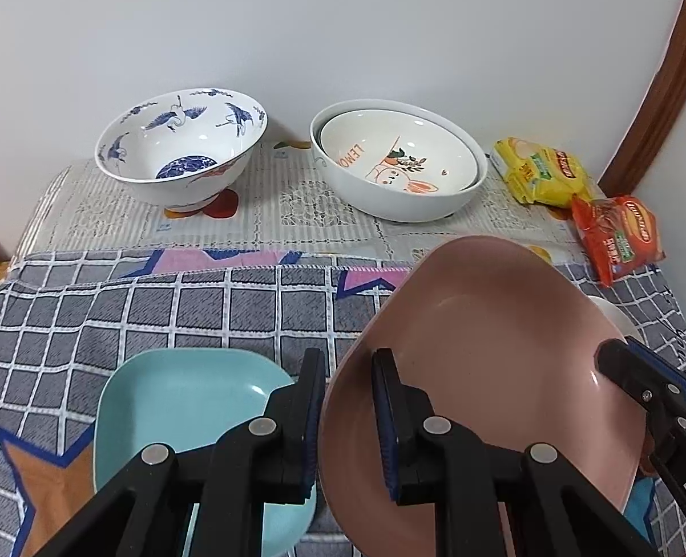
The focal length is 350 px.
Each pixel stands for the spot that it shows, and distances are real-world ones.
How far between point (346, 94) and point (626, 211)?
1.361 ft

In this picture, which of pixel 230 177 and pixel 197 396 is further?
pixel 230 177

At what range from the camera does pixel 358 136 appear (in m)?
0.415

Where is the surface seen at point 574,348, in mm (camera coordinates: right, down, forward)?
(118, 36, 149)

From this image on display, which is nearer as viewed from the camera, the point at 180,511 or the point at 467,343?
the point at 180,511

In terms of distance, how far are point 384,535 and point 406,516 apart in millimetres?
15

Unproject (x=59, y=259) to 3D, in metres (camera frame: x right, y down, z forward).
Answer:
(-0.294, -0.018, 0.276)

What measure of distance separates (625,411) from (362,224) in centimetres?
29.7

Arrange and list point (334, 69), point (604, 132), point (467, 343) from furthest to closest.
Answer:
1. point (604, 132)
2. point (334, 69)
3. point (467, 343)

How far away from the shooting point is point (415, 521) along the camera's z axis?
106 millimetres

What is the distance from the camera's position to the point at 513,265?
150 millimetres

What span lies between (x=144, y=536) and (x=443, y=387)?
12.3 cm

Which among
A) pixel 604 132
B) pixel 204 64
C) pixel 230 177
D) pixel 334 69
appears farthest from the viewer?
pixel 604 132

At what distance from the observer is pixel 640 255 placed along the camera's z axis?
348mm

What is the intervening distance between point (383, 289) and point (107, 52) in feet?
1.402

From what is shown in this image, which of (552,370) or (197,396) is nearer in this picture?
(552,370)

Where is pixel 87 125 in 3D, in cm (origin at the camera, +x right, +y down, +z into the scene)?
(-34.4, -20.4, 34.6)

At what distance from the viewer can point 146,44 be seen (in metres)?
0.296

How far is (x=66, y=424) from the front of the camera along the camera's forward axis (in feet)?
0.589

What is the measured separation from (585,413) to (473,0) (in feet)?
1.481

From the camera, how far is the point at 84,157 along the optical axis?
1.232ft

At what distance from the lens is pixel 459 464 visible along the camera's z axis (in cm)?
6.4

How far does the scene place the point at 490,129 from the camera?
47.3cm
